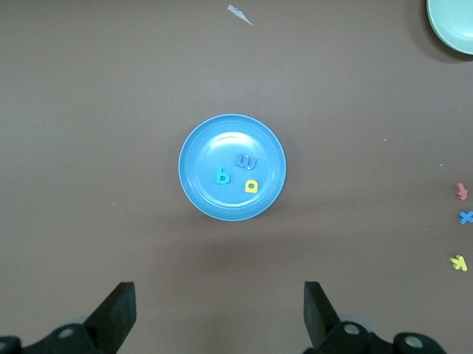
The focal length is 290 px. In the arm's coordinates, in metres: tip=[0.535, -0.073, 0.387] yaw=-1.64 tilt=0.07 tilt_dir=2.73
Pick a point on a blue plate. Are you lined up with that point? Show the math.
Blue plate: pixel (214, 148)
Spot straight below the gripper: (238, 181)
Error right in the picture ≈ -0.044 m
Error up in the picture ≈ 0.064 m
Picture right, in the arm's axes = (cos(yaw), sin(yaw)) = (cos(-1.64), sin(-1.64)) = (-0.069, -0.998)
Picture up, in the arm's axes = (-sin(yaw), cos(yaw)) = (0.998, -0.069)
Move = error right · picture right + error up · picture up = -0.044 · (-0.069, -0.998) + 0.064 · (0.998, -0.069) = (0.067, 0.039) m
Target = tip + move = (0.535, -0.073) + (0.067, 0.039) = (0.602, -0.034) m
Length of the move = √(0.067² + 0.039²) = 0.078 m
Lined up (within 0.02 m)? 0.078 ≥ 0.02, so no
